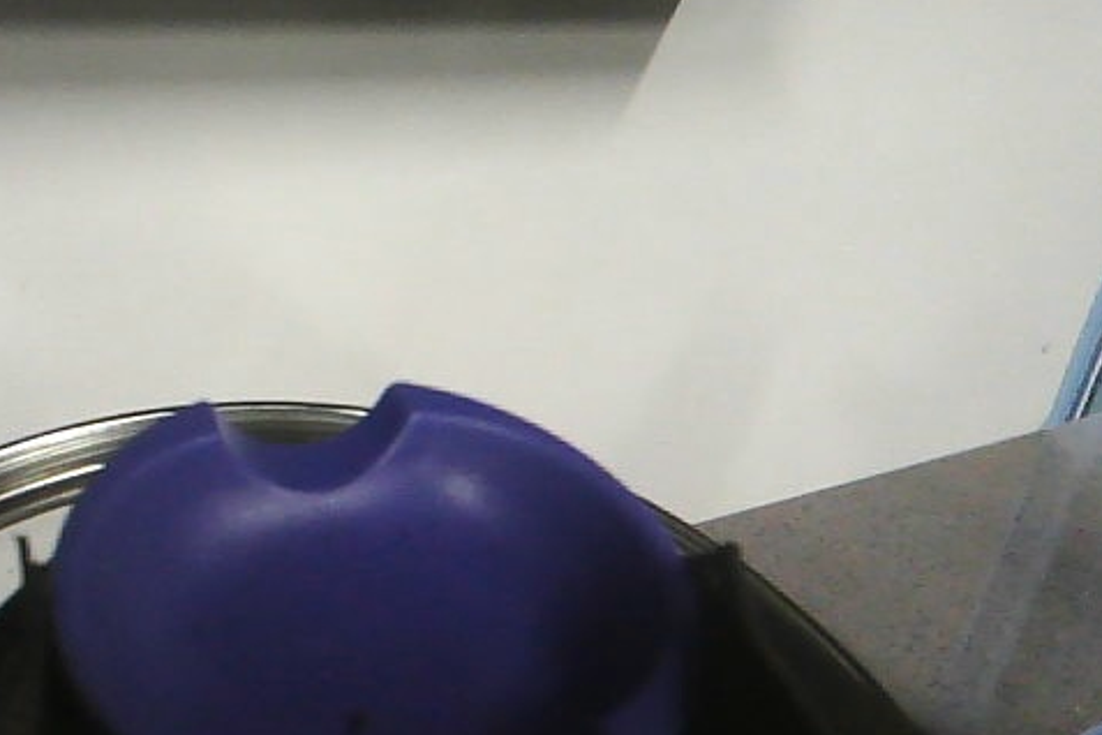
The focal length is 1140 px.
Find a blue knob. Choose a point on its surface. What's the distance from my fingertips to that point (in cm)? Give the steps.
Where the fingertips would meet: at (392, 629), depth ≈ 11.6 cm
Blue knob: at (386, 646), depth ≈ 10.9 cm
Ahead = object depth - fingertip depth = 10.9 - 11.6 = -0.7 cm
Right of the fingertips ≈ -0.1 cm
Down from the fingertips ≈ 0.0 cm
Total distance = sqrt(ahead^2 + right^2 + down^2) = sqrt((-0.7)^2 + (-0.1)^2 + 0.0^2) = 0.7 cm
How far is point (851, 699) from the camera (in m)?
0.085
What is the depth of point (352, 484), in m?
0.120
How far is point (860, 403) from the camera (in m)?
0.654
